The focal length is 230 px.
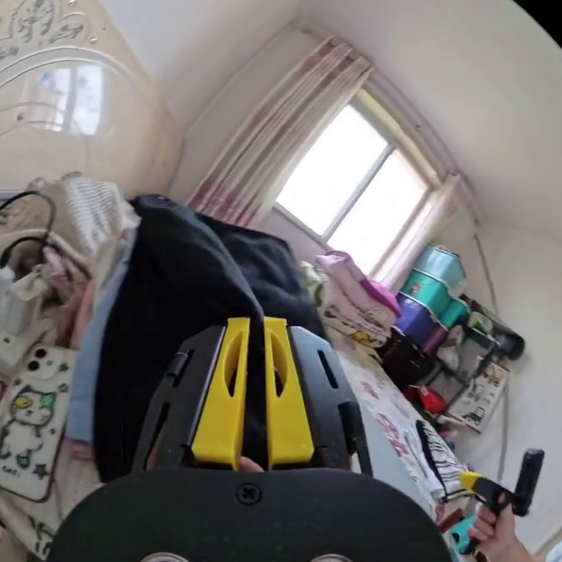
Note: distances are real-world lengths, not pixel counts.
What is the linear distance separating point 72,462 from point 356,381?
3.686 feet

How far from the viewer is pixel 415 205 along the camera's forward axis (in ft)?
8.411

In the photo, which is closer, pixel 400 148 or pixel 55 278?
pixel 55 278

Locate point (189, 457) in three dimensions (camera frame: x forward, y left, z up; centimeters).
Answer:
(5.1, 2.6, -5.2)

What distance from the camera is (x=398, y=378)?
81.33 inches

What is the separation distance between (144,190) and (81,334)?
1.344 m

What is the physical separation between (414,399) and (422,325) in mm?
739

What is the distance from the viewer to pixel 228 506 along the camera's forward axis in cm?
3.5

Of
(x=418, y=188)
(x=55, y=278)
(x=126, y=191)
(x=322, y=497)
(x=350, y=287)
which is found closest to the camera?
(x=322, y=497)

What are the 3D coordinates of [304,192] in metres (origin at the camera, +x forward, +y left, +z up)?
(2.229, -0.247, 0.886)

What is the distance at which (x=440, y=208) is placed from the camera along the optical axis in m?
2.272

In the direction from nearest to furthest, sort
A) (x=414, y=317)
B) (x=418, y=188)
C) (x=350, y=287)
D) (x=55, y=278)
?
(x=55, y=278)
(x=350, y=287)
(x=414, y=317)
(x=418, y=188)

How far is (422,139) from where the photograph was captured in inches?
79.13

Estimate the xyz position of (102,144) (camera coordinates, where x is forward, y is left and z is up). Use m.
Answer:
(0.648, 0.672, 0.574)

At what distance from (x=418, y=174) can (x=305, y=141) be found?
1.612m

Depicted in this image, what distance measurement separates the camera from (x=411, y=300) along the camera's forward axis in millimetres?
2184

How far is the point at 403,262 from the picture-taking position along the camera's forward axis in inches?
92.50

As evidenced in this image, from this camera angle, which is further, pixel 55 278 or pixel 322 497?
pixel 55 278

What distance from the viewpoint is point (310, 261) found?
7.379 ft

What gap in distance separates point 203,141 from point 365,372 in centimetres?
210.5

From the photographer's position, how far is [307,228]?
2161 millimetres

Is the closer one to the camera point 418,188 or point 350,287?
point 350,287

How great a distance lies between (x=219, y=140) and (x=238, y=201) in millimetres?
559
